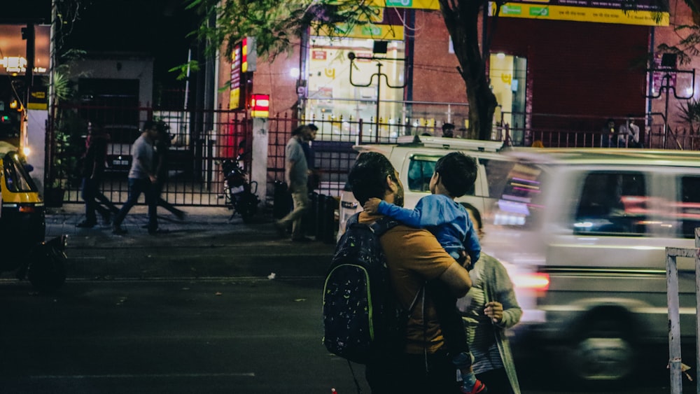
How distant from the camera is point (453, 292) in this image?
4.12 metres

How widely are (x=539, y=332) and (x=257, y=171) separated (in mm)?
12736

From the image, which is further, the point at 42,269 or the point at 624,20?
the point at 624,20

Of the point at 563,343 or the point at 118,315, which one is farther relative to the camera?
the point at 118,315

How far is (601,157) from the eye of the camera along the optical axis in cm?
734

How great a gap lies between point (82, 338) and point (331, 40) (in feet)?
32.7

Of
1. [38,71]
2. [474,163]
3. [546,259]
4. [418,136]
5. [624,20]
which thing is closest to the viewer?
[474,163]

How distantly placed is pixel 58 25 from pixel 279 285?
1139cm

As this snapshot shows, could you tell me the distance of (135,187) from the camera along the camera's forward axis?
637 inches

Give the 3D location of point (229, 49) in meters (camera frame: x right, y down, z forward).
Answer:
(-2.04, -2.51, 16.23)

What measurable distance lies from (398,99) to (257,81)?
372 centimetres

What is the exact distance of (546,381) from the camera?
24.3ft

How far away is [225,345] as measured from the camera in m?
8.91

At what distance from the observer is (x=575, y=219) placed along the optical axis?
714 centimetres

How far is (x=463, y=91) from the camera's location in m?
23.7

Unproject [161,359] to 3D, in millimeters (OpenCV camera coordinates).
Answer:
(-1638, 1410, 8289)

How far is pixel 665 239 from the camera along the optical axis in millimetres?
7246

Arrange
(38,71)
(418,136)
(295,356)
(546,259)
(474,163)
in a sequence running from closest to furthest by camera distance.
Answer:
(474,163), (546,259), (295,356), (418,136), (38,71)

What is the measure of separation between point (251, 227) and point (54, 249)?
6.34 m

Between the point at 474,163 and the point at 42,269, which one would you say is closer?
the point at 474,163

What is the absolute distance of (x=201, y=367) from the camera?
801cm

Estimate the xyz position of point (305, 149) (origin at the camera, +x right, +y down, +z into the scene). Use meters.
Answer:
(-0.77, -0.82, 16.47)

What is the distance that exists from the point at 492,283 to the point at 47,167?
1541 centimetres
